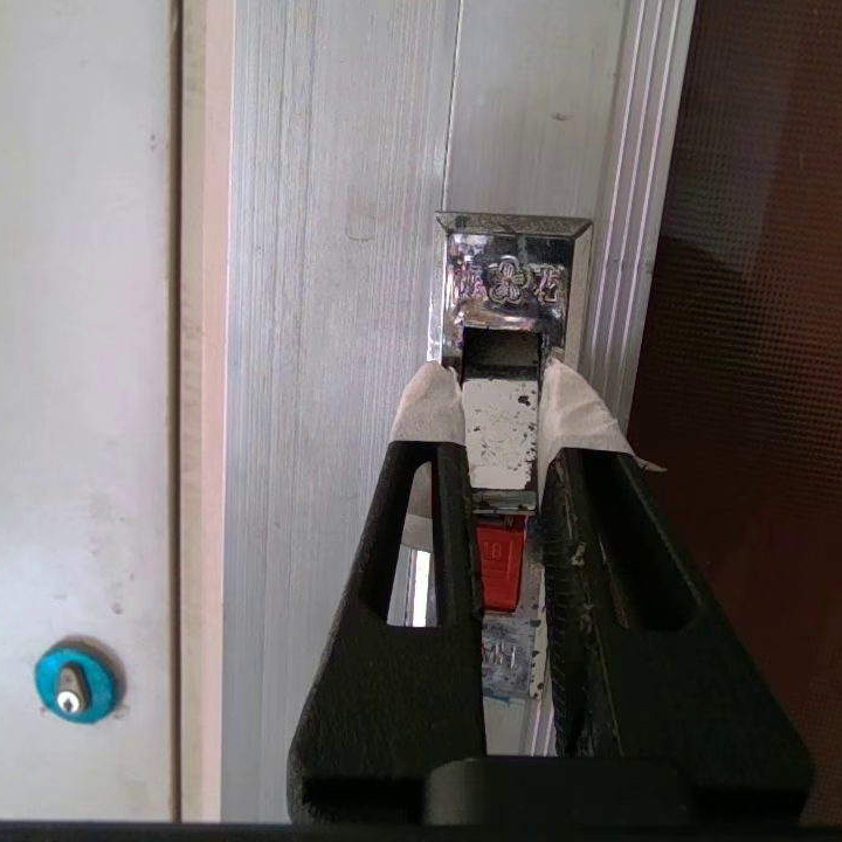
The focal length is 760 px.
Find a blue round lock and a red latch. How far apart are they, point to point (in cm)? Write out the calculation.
Blue round lock: pixel (73, 670), depth ≈ 26.3 cm
Red latch: pixel (498, 539), depth ≈ 13.0 cm
Offset across the image ≈ 15.3 cm
Depth offset = 26.3 - 13.0 = 13.3 cm
Straight-line distance = √(offset across the image² + depth offset²) = √(15.3² + 13.3²) = 20.3 cm
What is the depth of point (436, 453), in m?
0.11
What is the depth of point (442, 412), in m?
0.12
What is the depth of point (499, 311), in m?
0.14
